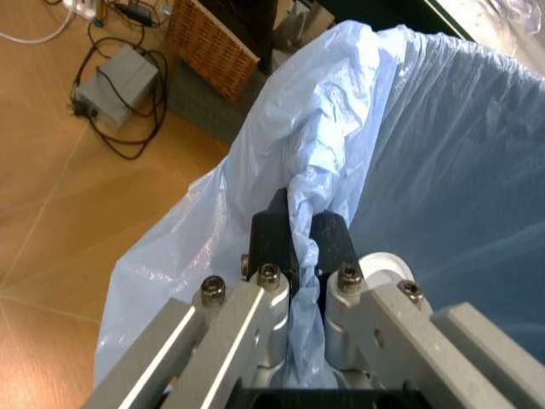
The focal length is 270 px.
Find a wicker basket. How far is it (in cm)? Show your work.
Location: (197, 36)
Edge pixels: (190, 66), (226, 27)
Span in the image = sqrt((226 - 190)**2 + (66 - 27)**2) = 53 px
Real span ~ 16.9 cm
Depth = focal length * real span / span in the image = 270 * 16.9 / 53 = 86.1 cm
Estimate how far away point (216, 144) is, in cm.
102.5
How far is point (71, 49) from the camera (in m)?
0.87
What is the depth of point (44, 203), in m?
0.68
